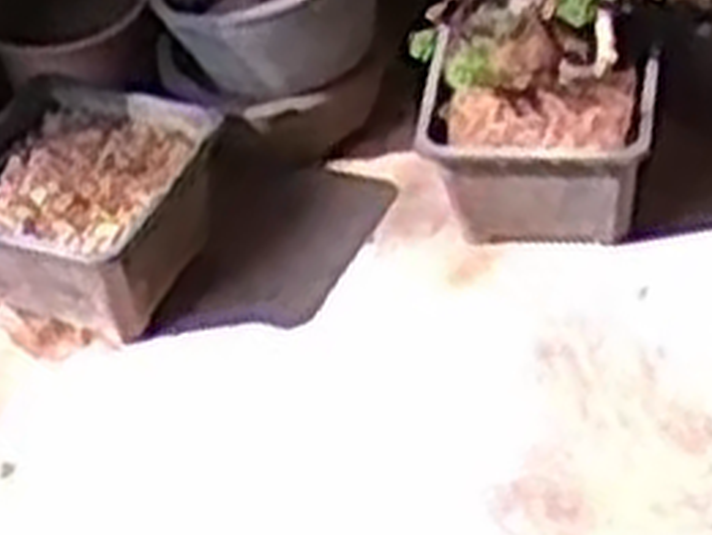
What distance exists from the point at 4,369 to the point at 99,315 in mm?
91

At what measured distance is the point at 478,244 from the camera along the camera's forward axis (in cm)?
139.6

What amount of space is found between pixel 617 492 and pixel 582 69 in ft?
0.985

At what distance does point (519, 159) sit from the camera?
132.3 cm

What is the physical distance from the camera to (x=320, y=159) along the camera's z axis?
4.800ft

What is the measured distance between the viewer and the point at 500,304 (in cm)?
135.2

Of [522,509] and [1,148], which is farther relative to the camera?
[1,148]

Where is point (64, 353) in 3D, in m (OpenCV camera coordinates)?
(-0.210, 0.062, 1.389)

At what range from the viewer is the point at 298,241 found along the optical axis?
1.440m

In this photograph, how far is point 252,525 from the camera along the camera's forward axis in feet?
4.133

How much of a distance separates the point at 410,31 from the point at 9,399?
389 mm

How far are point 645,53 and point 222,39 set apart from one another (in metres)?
0.314

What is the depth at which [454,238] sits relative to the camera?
4.606 ft

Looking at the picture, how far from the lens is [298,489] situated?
4.173 ft

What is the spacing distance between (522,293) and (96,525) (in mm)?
336

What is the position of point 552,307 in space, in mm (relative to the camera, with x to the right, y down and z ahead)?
(139, 28, 1341)

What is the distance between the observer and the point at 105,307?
4.444 feet

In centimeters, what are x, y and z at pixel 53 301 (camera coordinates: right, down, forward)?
(-21.6, 2.4, 137.3)

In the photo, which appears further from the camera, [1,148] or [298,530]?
[1,148]

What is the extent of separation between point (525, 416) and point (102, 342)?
0.317 meters
